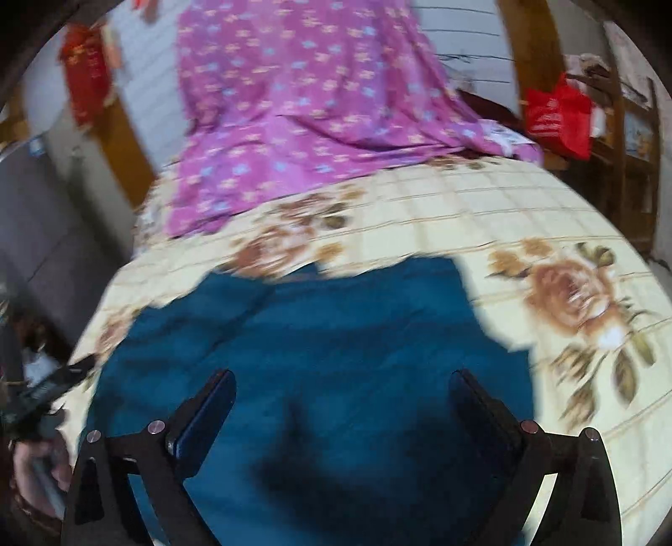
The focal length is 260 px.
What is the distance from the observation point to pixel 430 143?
27.99 inches

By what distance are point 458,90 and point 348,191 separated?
2.439ft

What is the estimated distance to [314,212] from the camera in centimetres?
54.2

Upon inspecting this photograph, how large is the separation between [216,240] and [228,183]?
213 millimetres

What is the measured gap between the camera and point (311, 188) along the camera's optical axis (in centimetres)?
73.7

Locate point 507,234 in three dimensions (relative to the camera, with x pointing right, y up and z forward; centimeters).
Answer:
(26.2, 9.7, 33.0)

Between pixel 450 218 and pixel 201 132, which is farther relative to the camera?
pixel 201 132

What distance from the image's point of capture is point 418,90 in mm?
615

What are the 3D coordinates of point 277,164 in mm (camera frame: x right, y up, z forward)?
(-192, 419, 724)

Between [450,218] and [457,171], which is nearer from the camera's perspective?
[450,218]

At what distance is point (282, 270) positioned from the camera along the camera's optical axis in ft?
1.359

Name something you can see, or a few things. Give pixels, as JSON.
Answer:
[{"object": "red bag", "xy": [559, 114]}]

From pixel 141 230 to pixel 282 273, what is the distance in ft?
2.968

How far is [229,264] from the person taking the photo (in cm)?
48.6

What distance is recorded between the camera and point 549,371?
7.20 inches

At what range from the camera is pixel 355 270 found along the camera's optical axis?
1.195ft

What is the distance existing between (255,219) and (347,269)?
371 mm
